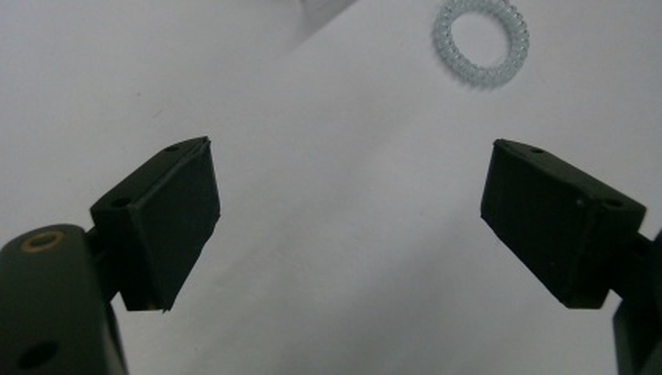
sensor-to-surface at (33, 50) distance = 18.2 cm
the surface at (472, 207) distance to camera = 17.8 cm
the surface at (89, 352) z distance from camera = 4.4 cm
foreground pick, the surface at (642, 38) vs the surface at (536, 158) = The surface at (536, 158)
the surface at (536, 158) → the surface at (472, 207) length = 9.7 cm
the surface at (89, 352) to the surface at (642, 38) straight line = 27.7 cm
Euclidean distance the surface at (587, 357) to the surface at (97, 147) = 27.5 cm
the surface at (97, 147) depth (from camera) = 17.7 cm
